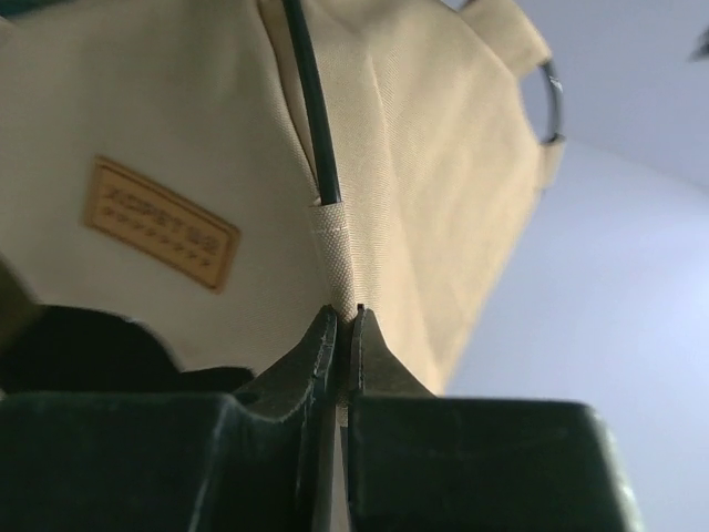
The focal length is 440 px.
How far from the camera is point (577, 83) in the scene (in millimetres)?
704

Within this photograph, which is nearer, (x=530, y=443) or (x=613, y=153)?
(x=530, y=443)

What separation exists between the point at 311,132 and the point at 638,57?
699mm

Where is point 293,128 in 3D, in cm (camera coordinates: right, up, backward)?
(-2.2, 4.2, -13.5)

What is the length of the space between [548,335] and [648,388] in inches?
5.92

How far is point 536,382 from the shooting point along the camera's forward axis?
0.612 m

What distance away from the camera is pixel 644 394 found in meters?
0.607

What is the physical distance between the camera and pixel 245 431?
0.042 meters

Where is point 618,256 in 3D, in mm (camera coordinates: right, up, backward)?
(408, 12, -693)

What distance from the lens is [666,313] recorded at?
2.152 ft

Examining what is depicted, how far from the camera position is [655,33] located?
59.1cm

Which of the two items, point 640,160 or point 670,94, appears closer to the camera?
point 670,94

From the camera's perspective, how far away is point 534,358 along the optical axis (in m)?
0.625

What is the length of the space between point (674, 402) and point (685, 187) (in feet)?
1.237

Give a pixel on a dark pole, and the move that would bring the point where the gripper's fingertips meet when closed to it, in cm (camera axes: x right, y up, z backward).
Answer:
(316, 111), offset (-0.9, 6.3, 2.1)

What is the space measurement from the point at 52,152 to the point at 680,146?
2.819 ft

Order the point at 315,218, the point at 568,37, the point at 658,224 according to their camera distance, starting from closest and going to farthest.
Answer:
the point at 315,218 < the point at 568,37 < the point at 658,224

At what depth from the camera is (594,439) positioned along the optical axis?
0.032 m
